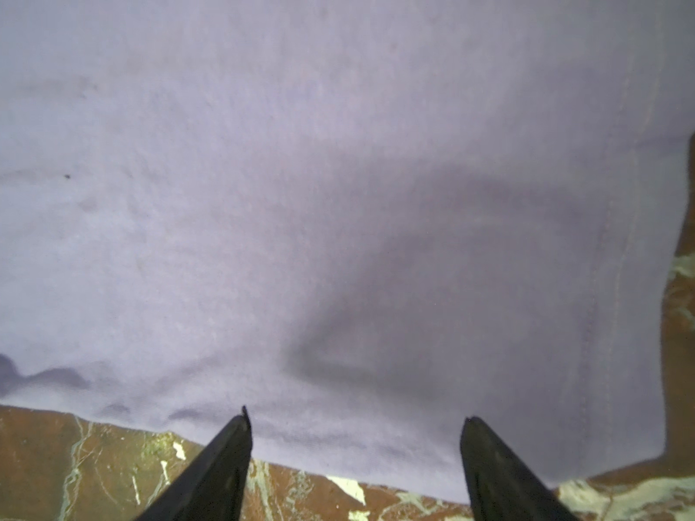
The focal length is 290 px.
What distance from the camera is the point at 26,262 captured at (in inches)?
4.91

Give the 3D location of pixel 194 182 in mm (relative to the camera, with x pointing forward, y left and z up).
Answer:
(106, 55, 26)

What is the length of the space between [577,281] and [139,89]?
160 millimetres

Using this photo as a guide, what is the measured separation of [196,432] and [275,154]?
117 mm

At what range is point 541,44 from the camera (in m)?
0.084

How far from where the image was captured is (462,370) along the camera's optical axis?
0.107 m

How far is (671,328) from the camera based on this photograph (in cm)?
9.3

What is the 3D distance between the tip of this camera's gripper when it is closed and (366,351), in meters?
0.026

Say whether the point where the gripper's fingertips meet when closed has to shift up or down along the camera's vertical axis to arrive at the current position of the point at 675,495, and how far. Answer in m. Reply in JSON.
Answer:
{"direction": "down", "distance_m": 0.028}

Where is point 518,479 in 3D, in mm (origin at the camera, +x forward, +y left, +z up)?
(66, -39, -47)

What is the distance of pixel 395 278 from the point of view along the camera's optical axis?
0.104 meters

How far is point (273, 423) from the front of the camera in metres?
0.124

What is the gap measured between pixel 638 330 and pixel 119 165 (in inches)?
7.41

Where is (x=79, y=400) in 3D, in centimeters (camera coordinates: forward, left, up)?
(13.7, 12.3, -6.0)

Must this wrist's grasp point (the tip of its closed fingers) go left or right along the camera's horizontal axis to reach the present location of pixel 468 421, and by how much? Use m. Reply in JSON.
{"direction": "right", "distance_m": 0.035}

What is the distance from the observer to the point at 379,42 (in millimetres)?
90

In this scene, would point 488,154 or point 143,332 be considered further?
point 143,332

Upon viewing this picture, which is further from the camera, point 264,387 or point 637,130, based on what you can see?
point 264,387

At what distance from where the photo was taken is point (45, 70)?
108 mm

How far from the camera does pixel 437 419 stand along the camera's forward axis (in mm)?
112

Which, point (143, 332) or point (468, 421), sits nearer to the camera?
point (468, 421)

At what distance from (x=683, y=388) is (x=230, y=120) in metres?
0.174

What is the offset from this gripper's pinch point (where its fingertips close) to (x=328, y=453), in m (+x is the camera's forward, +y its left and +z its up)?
(0.028, 0.009, -0.024)

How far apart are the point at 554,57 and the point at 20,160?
0.624 feet

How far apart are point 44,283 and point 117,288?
35 millimetres
